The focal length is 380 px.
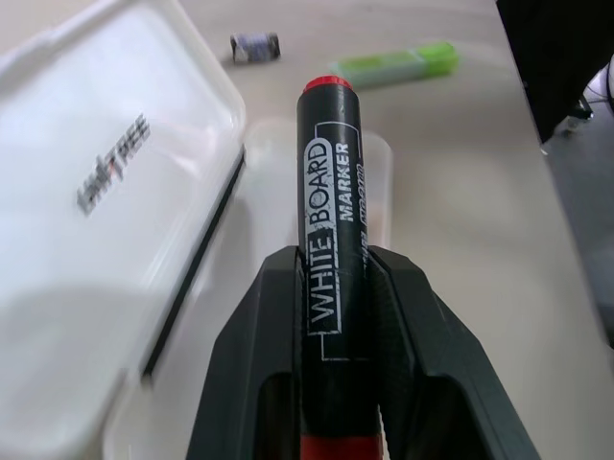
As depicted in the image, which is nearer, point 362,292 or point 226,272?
point 362,292

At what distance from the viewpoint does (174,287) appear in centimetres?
14.0

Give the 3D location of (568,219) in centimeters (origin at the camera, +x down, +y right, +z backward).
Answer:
(-0.7, 15.0, -21.5)

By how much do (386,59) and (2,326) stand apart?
288mm

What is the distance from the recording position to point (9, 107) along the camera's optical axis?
101 mm

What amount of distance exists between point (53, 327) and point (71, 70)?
81 millimetres

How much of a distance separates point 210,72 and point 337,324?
0.512ft

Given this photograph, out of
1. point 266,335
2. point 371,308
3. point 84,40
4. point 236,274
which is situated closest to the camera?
point 266,335

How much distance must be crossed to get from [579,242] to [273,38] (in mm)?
255

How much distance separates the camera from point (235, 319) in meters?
0.067

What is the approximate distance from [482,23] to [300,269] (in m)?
0.400

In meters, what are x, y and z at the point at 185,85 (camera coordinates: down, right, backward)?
(-0.067, -0.055, -0.172)

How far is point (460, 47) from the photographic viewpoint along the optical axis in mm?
337

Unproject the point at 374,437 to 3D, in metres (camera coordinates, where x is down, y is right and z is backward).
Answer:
(0.042, 0.014, -0.076)

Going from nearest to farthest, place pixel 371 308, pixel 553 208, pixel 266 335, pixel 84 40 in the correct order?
pixel 266 335
pixel 371 308
pixel 84 40
pixel 553 208

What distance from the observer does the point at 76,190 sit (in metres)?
0.117

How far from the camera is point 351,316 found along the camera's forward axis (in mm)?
83

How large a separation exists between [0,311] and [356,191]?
98 millimetres

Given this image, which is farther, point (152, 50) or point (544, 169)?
point (544, 169)

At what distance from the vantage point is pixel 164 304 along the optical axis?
13.5cm

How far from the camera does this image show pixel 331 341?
8.0 centimetres

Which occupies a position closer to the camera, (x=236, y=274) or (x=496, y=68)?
(x=236, y=274)

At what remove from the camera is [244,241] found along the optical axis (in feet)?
0.591
